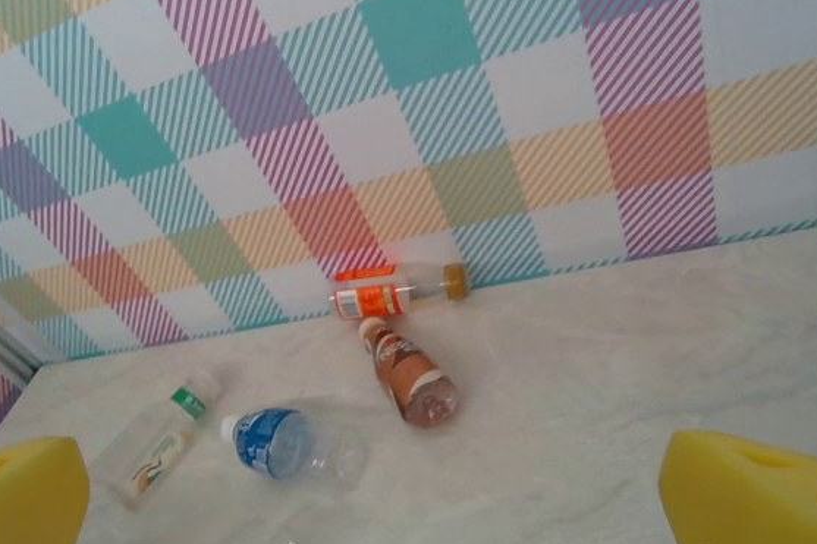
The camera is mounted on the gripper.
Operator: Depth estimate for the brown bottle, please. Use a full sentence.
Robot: The estimated depth of the brown bottle from the camera is 20.5 inches.
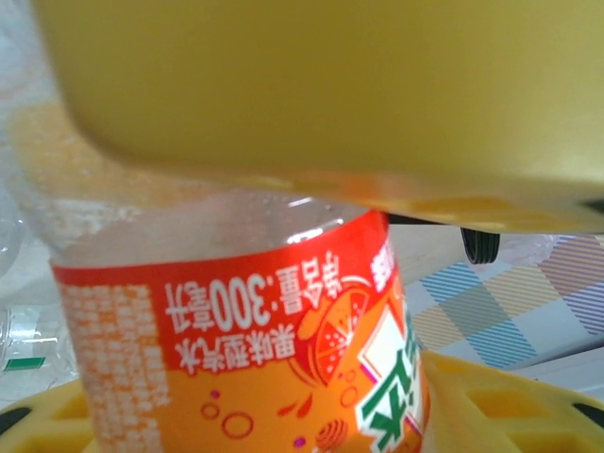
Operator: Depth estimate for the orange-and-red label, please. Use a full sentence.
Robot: The estimated depth of the orange-and-red label from the camera is 2.0 inches.
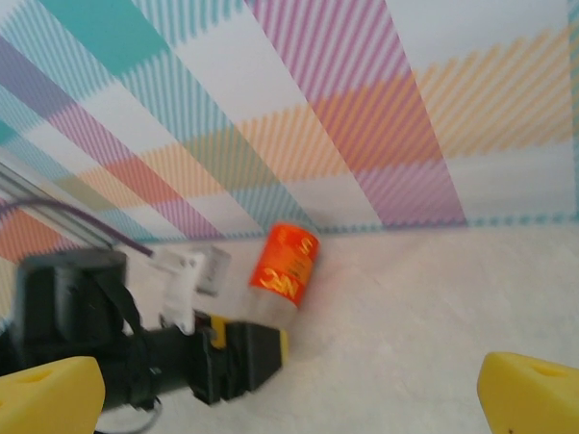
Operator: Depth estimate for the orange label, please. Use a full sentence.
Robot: The estimated depth of the orange label from the camera is 15.3 inches.
